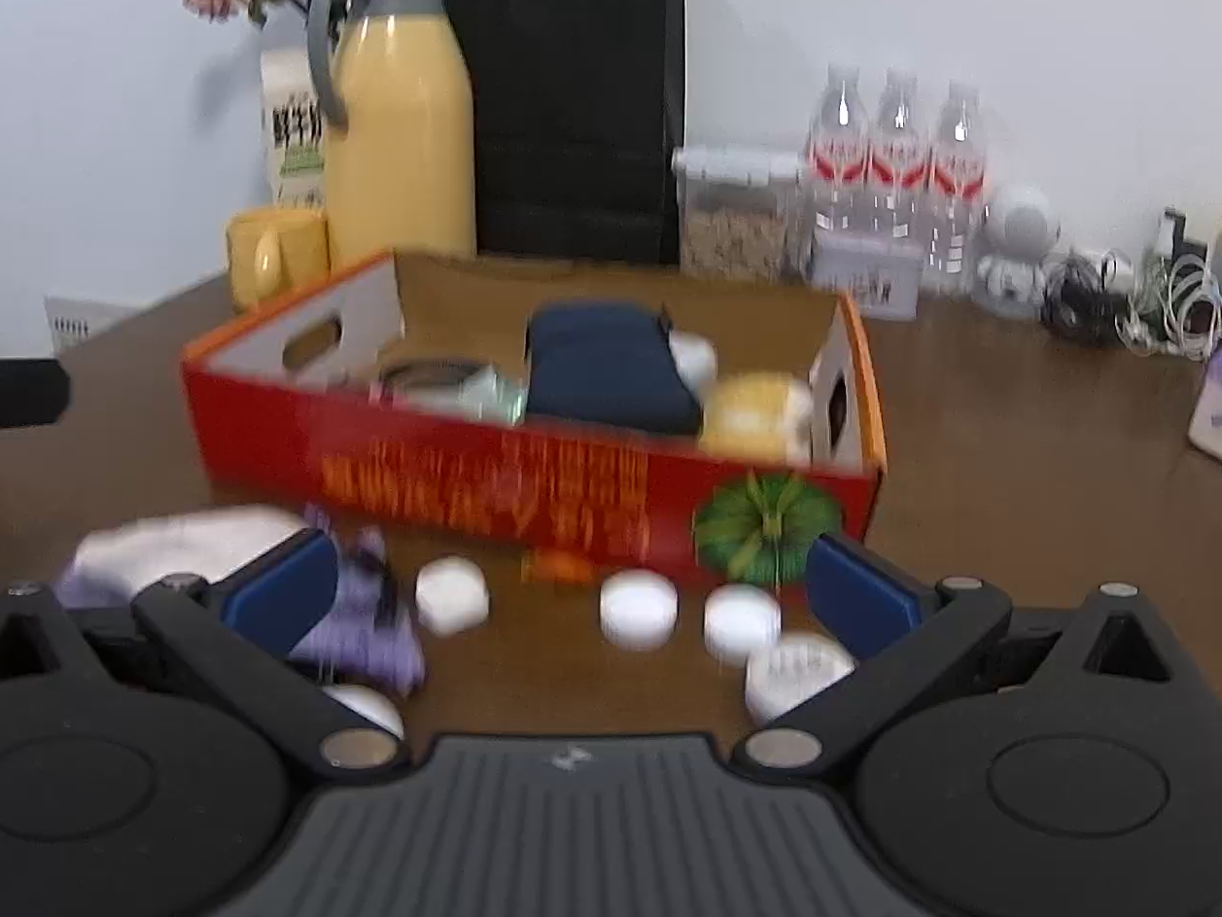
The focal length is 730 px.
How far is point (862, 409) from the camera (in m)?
0.299
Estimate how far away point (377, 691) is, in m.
0.233
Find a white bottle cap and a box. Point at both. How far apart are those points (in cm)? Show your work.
White bottle cap: at (640, 605), depth ≈ 26.7 cm
Box: at (289, 420), depth ≈ 31.2 cm
Offset across the image ≈ 16.9 cm
Depth offset = 31.2 - 26.7 = 4.5 cm
Straight-line distance = sqrt(offset across the image^2 + depth offset^2) = sqrt(16.9^2 + 4.5^2) = 17.5 cm
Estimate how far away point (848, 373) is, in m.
0.355
